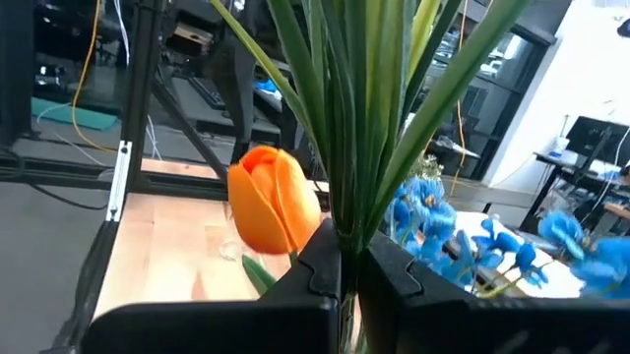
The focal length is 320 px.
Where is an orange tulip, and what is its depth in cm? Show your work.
Position in the image: (273, 210)
Edge pixels: (258, 147), (288, 253)
Apparent size = √((288 − 258)² + (253 − 147)²) = 110 px
Actual size ≈ 4.4 cm
Depth = focal length × actual size ÷ apparent size = 320 × 4.4 ÷ 110 = 12.8 cm
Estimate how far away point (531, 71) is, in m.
4.657
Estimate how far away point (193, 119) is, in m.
1.041
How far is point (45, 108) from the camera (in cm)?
277.1
